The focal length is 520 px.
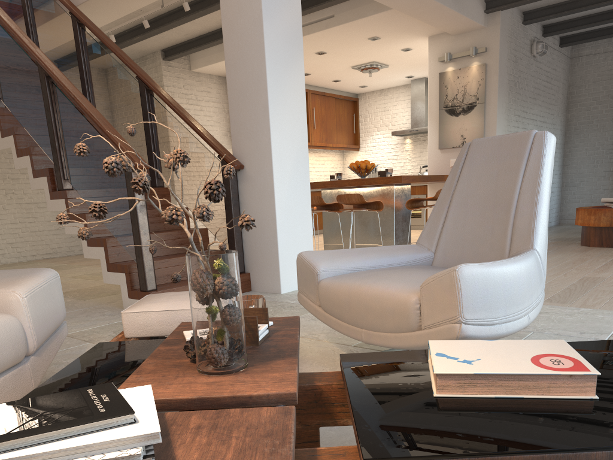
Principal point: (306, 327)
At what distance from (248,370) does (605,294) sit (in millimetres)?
3261

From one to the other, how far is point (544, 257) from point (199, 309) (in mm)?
1607

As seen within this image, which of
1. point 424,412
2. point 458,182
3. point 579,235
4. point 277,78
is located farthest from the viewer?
point 579,235

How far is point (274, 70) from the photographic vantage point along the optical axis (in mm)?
3949

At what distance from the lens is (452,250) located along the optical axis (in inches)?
97.8

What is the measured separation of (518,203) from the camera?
221cm

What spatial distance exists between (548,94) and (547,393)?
8.89m

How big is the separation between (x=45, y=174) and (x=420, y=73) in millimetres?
7505

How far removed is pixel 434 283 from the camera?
5.73 feet

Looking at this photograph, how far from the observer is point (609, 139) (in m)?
8.94

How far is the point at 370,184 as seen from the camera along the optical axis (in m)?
5.47

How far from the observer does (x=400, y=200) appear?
5884 mm

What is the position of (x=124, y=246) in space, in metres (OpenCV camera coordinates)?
(-1.36, -0.61, 3.91)

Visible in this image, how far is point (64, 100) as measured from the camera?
13.1 feet

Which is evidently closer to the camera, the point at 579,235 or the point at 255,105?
the point at 255,105

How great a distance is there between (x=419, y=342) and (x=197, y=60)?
26.2 ft

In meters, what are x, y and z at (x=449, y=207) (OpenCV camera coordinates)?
(0.69, -0.58, 2.52)

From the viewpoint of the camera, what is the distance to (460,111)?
714 cm

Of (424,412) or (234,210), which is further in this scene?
(234,210)

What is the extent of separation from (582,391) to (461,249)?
1.47 m

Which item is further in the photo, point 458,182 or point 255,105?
point 255,105

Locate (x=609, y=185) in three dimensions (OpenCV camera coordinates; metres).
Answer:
(5.28, -2.46, 9.09)

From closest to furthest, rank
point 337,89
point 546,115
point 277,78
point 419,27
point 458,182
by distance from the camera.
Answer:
point 458,182
point 277,78
point 419,27
point 546,115
point 337,89
